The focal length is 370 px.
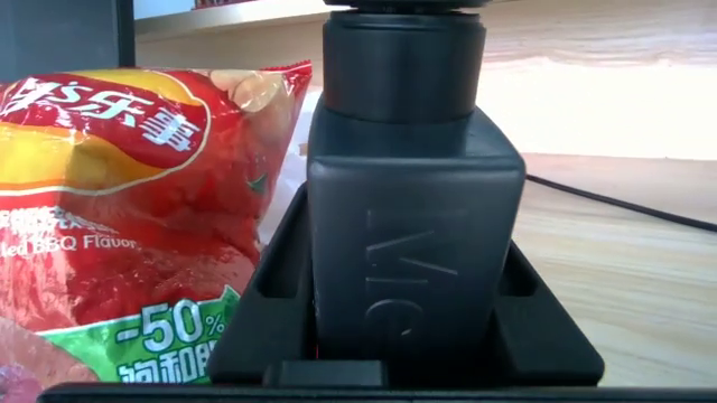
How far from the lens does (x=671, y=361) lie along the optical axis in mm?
144

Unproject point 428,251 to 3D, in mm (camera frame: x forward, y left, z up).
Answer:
(66, -13, -9)

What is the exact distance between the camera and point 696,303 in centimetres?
17.1

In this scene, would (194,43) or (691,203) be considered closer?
(691,203)

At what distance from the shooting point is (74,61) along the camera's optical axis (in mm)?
272

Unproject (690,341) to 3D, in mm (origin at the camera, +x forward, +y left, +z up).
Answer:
(151, -138, -59)

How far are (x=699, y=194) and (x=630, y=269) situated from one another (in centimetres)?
13.7

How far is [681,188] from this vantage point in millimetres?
282

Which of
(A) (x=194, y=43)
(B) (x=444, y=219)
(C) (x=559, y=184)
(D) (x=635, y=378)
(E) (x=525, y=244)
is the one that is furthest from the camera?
(A) (x=194, y=43)

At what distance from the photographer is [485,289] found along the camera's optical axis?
70 mm

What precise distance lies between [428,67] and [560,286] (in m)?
0.171

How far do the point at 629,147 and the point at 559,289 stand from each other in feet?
0.835

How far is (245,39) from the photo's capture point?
46.1 centimetres

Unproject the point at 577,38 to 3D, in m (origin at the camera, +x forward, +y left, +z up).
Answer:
(0.340, -0.205, 0.152)

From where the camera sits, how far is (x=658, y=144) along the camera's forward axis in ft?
1.137

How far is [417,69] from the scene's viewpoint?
63 mm

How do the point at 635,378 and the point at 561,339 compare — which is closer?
the point at 561,339

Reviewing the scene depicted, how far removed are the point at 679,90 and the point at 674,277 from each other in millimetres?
230

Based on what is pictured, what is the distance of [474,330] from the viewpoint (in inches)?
2.92

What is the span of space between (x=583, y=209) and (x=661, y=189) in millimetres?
78

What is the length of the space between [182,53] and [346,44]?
1.786 ft

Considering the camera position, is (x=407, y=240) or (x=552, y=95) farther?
(x=552, y=95)

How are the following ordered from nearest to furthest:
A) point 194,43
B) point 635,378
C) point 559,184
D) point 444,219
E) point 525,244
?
point 444,219 → point 635,378 → point 525,244 → point 559,184 → point 194,43
